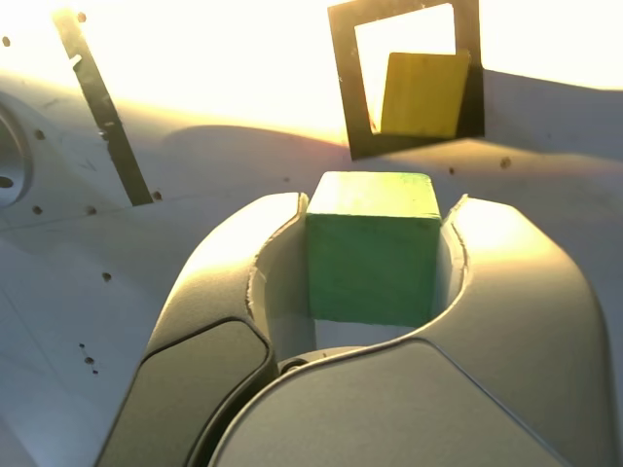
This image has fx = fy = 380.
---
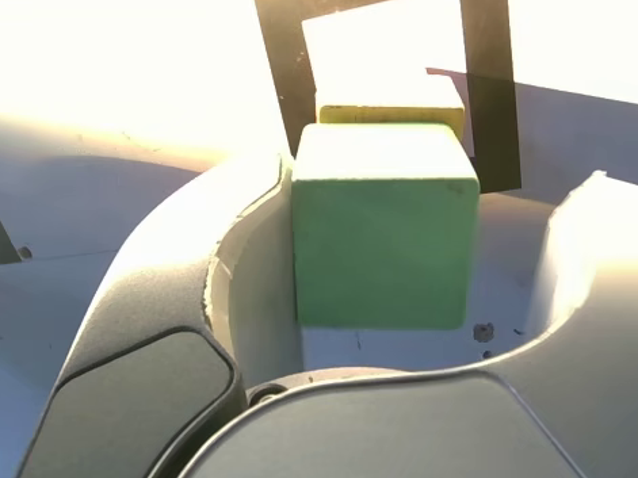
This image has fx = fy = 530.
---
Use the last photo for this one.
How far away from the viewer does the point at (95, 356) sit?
7.0 centimeters.
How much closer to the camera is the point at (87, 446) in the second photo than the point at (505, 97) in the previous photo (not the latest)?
19.9 centimeters.
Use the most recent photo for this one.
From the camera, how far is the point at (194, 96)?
23.1 centimeters.
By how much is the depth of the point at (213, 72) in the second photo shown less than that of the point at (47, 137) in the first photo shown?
8.0 centimeters.
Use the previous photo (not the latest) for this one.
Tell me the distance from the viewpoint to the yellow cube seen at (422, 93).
26.1 centimeters.
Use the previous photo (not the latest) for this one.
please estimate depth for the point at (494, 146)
27.3 centimeters.
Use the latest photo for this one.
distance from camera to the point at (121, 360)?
6.9 centimeters.
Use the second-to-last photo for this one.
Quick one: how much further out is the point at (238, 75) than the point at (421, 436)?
22.0 centimeters.
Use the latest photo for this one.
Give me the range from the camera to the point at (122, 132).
24.3 centimeters.
